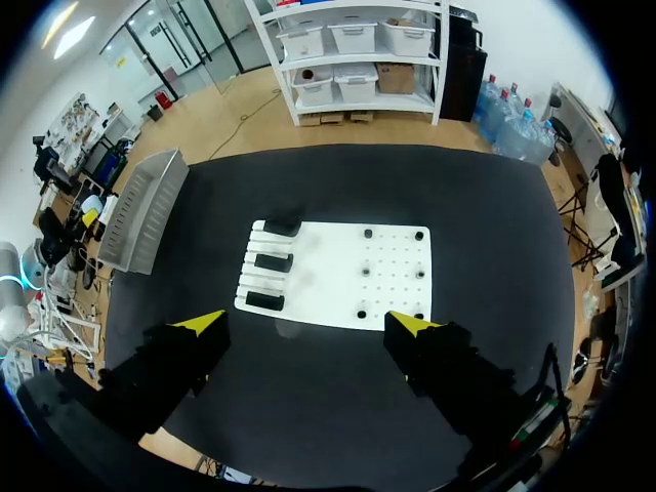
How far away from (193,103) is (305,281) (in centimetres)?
368.0

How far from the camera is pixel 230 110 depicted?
2053 millimetres

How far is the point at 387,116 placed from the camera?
147.2 centimetres

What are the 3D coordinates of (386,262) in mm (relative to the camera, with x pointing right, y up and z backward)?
(104, -34, -301)

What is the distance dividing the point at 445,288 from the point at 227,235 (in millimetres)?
384

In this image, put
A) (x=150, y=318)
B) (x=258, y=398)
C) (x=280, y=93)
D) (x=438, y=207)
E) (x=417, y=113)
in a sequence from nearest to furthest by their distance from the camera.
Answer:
1. (x=258, y=398)
2. (x=438, y=207)
3. (x=150, y=318)
4. (x=417, y=113)
5. (x=280, y=93)

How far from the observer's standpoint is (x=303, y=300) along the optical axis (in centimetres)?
30.5

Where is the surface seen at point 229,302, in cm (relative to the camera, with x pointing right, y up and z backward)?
(-14.4, -10.7, -33.3)

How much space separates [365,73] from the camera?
1.167 metres

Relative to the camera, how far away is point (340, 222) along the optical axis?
34.8 cm

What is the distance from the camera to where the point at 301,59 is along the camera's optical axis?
107.5cm

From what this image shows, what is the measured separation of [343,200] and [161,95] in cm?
447.8

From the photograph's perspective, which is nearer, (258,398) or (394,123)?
(258,398)

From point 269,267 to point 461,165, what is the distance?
409 millimetres

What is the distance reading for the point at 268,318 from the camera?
1.022 ft

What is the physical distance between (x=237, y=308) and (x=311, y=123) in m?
1.640

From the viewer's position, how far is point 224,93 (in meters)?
2.332

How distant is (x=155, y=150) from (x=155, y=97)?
5.518 feet

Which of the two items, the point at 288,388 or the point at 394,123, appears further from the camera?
the point at 394,123

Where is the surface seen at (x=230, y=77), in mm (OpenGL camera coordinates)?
(-1386, 2647, -2607)

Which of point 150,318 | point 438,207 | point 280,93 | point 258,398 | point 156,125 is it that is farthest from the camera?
point 156,125

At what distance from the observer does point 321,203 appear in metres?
0.372

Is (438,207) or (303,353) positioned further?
(438,207)
